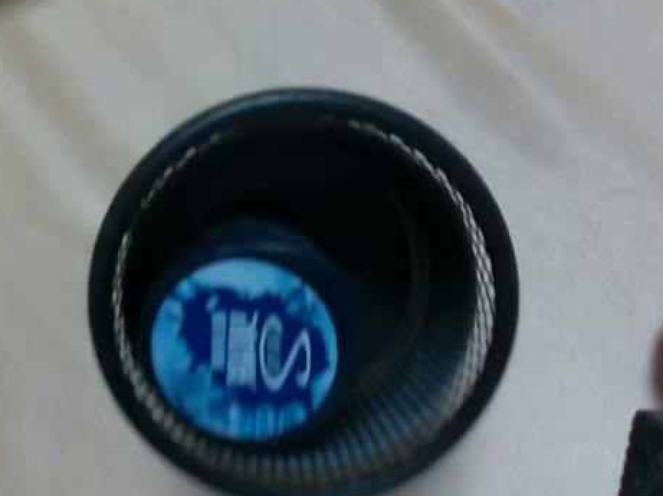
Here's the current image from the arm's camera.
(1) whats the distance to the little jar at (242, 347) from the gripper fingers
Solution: The fingertips are 6.6 cm from the little jar at (242, 347).
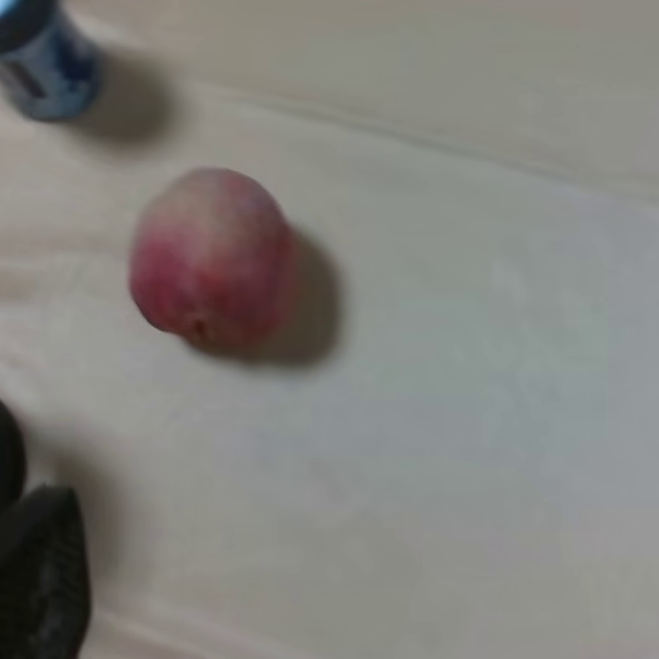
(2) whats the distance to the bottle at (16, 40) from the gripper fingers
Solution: The fingertips are 30.4 cm from the bottle at (16, 40).
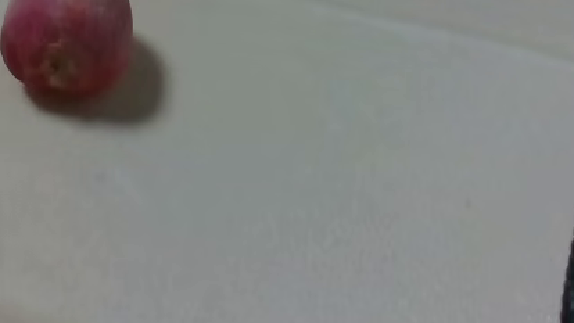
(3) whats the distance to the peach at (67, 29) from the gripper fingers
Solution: The fingertips are 30.9 cm from the peach at (67, 29).
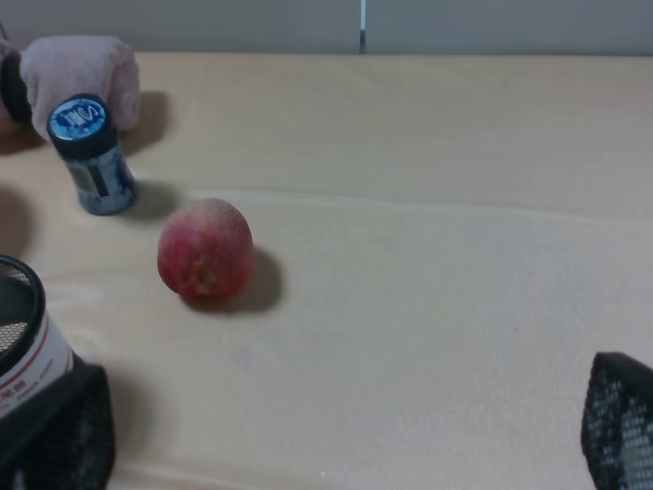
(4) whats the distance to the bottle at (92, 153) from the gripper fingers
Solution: The fingertips are 40.6 cm from the bottle at (92, 153).
